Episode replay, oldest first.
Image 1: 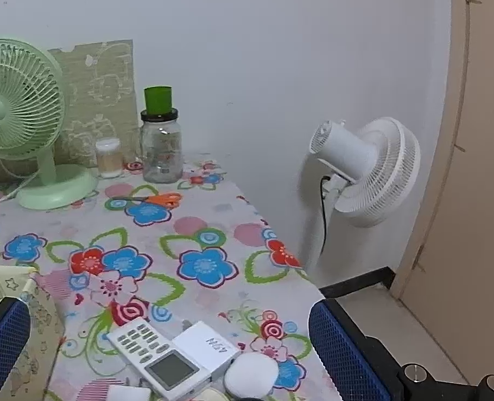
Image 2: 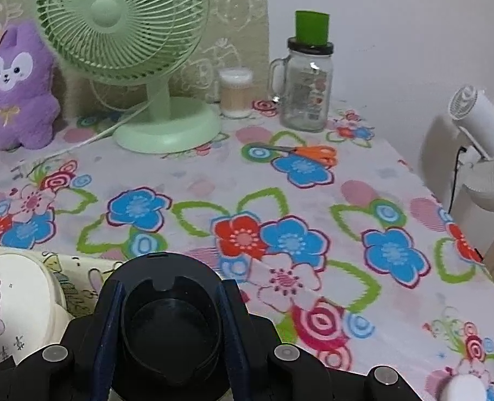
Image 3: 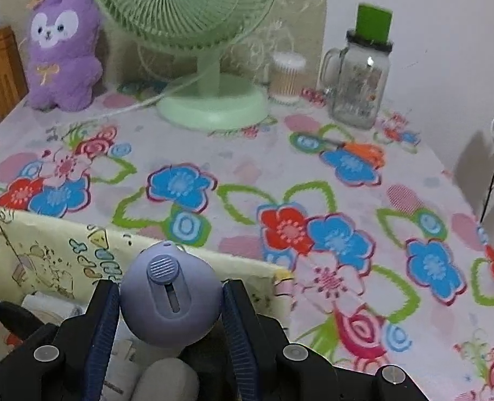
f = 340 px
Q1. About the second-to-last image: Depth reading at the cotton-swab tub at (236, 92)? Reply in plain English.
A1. About 52.8 cm.

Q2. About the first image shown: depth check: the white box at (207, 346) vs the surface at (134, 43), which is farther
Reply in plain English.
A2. Probably the surface at (134, 43).

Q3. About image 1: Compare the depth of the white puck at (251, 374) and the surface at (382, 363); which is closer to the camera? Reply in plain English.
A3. The surface at (382, 363).

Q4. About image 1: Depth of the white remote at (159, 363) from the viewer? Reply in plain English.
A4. Estimated at 26.6 cm.

